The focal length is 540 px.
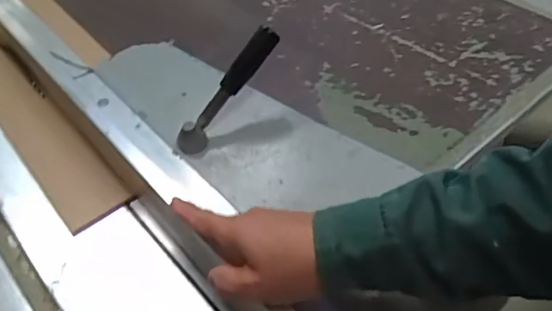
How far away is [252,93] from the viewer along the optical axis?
0.565 meters

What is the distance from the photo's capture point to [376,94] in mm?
676

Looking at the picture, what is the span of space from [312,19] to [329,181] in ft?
1.105

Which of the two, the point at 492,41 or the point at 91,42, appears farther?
the point at 91,42

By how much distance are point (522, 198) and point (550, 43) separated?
0.439 m

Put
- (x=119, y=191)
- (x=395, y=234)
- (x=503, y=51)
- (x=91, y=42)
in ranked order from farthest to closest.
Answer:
(x=91, y=42) → (x=503, y=51) → (x=119, y=191) → (x=395, y=234)

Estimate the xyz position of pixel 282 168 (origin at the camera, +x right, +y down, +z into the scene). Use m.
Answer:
(0.006, 0.013, 0.541)

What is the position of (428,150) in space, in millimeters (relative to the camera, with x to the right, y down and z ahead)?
(170, -5, 605)

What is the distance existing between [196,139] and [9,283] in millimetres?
233

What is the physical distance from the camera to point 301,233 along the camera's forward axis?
1.261 ft

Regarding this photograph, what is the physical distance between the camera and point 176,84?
2.050 ft

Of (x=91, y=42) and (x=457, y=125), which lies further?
(x=91, y=42)

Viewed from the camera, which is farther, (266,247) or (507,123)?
(507,123)

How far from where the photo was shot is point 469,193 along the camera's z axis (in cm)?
36.8

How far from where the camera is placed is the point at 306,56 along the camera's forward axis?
2.378ft

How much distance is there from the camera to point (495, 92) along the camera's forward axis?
65.6 centimetres

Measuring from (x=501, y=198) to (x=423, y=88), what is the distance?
1.096 feet

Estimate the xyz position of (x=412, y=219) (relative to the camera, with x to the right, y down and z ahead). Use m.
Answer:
(0.091, 0.043, 0.361)

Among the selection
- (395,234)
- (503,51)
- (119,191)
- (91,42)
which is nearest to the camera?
(395,234)

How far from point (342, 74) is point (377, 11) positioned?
0.485ft

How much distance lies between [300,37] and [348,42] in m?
0.067

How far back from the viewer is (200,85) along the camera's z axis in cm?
61.4

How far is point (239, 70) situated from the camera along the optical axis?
556mm
